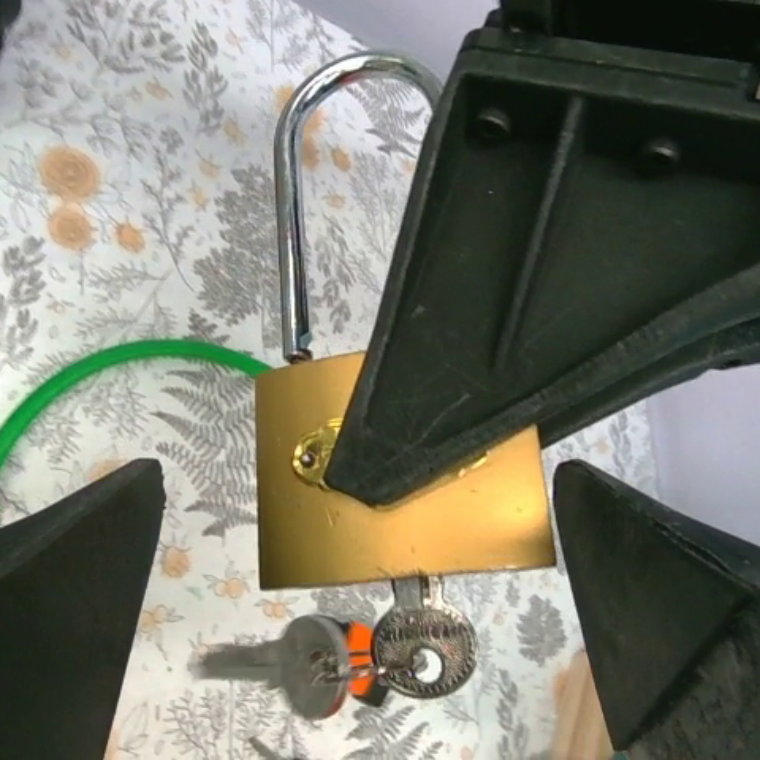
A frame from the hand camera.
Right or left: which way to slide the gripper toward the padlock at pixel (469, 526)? right
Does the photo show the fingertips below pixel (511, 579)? no
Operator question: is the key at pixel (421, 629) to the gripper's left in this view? no
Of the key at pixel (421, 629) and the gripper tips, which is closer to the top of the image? the gripper tips
